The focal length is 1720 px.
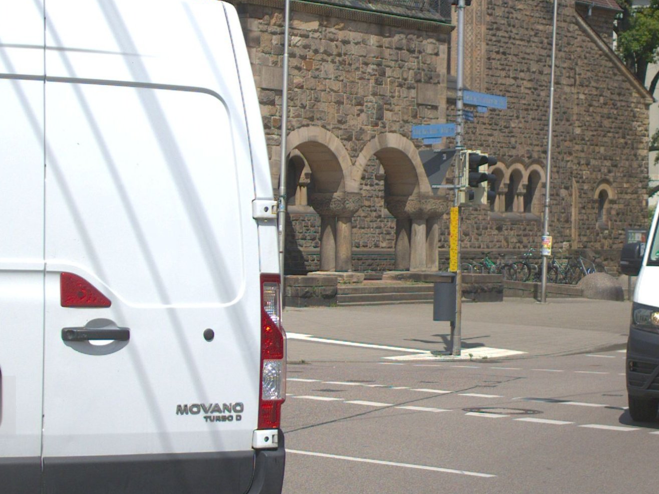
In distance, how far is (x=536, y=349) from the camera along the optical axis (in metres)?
27.7

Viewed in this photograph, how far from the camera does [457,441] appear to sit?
13767 mm

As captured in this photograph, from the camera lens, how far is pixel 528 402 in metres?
17.3

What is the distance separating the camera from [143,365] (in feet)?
20.9

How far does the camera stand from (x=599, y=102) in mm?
61418

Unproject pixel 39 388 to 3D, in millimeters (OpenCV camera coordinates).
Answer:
(-1046, 510, 6187)

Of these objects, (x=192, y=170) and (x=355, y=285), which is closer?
(x=192, y=170)

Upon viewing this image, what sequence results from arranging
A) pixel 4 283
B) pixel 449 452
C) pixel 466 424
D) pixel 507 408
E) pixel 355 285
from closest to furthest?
pixel 4 283
pixel 449 452
pixel 466 424
pixel 507 408
pixel 355 285

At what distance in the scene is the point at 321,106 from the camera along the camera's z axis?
3869 centimetres

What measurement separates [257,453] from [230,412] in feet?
0.64

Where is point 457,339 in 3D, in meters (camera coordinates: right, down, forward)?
(2.17, 1.55, 29.15)

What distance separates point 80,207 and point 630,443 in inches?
333

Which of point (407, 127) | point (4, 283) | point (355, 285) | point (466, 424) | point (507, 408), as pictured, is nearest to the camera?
point (4, 283)

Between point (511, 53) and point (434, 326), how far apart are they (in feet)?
85.3

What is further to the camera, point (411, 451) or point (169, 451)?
point (411, 451)

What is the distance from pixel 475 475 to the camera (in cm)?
1164

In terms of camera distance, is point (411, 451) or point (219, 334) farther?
point (411, 451)

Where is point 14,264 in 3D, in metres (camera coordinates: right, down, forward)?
(-1.14, 0.06, 6.17)

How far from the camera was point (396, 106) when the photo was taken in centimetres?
4063

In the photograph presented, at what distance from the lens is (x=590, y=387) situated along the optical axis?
64.8ft

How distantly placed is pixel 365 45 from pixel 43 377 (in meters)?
34.0

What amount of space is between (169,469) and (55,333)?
0.67 metres

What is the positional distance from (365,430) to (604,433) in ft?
6.69
